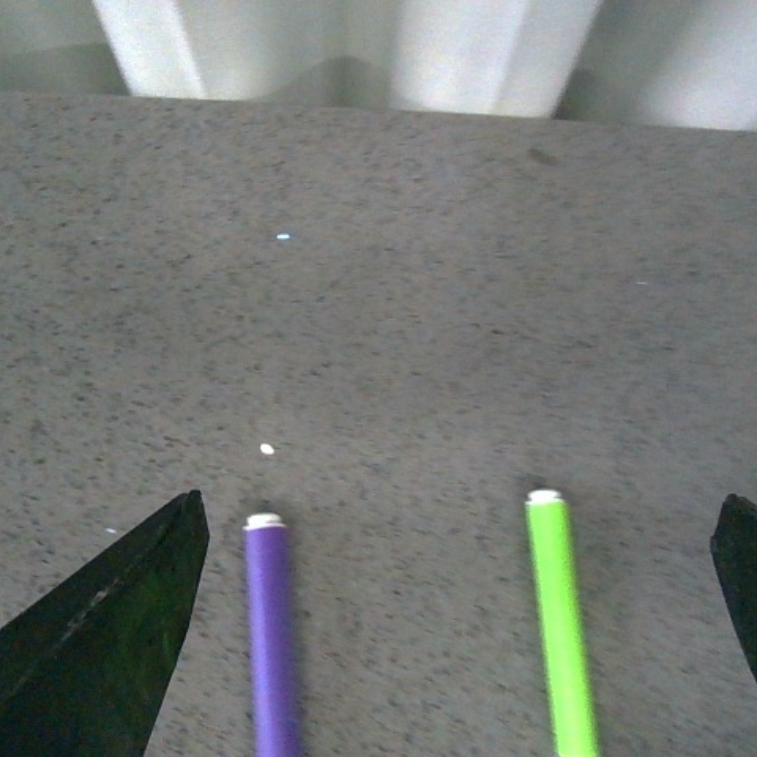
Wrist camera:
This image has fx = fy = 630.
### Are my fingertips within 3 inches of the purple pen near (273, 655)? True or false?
False.

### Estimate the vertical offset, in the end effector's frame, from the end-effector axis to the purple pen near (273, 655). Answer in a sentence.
In the gripper's own frame, the vertical correction needed to align with the purple pen near (273, 655) is 5.2 inches down.

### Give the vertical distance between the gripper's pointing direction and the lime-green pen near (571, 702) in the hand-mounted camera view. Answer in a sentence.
From the hand camera's perspective, the lime-green pen near (571, 702) is offset from the gripper centerline by 6.0 inches down.

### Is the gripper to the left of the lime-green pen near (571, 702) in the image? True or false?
True.

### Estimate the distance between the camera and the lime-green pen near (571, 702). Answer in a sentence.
From the lens, the lime-green pen near (571, 702) is about 9.3 inches away.

